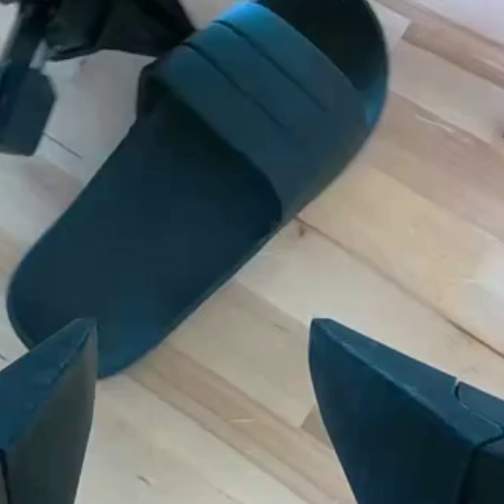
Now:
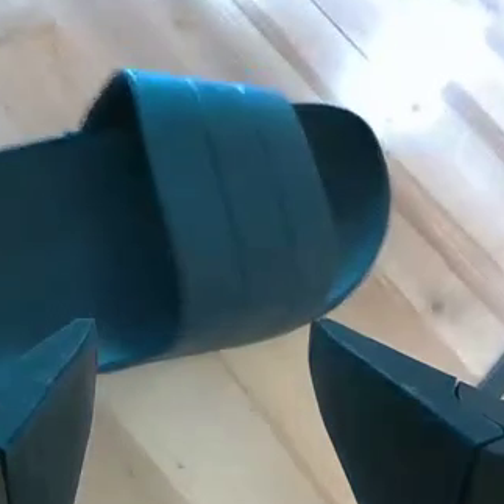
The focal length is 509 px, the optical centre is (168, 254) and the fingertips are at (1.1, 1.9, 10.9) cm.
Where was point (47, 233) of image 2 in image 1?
[173, 188]
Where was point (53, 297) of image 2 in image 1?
[190, 228]
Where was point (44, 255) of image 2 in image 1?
[176, 203]
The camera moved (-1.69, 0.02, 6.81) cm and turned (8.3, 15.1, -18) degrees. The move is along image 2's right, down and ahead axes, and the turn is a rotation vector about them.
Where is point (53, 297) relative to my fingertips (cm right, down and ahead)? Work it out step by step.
Same point in image 1: (190, 228)
Lens distortion: small, but the point shifts too little to triangulate reliably
Estimated depth ≈ 16.3 cm
Right of the camera = (x - centre x) × depth / focal length = (53 - 168) × 16.3 / 509 = -3.7 cm
Down from the camera = (y - centre y) × depth / focal length = (297 - 254) × 16.3 / 509 = 1.4 cm
From the fingertips = (right, down, depth) - fingertips = (-3.7, 1.4, 16.3) - (1.1, 1.9, 10.9) = (-4.8, -0.5, 5.4) cm
Between the fingers? no
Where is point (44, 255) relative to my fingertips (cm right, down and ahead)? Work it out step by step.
Same point in image 1: (176, 203)
Lens distortion: small
With the camera's turn undone = (176, 203) rotated by (-8.3, -15.1, 18) degrees = (46, 259)
Shift in y = 259 - 255 = 4 px, too small to triangulate
Estimated depth ≈ 16.6 cm
Right of the camera = (x - centre x) × depth / focal length = (44 - 168) × 16.6 / 509 = -4.0 cm
Down from the camera = (y - centre y) × depth / focal length = (255 - 254) × 16.6 / 509 = 0.0 cm
From the fingertips = (right, down, depth) - fingertips = (-4.0, 0.0, 16.6) - (1.1, 1.9, 10.9) = (-5.1, -1.9, 5.7) cm
Between the fingers? no
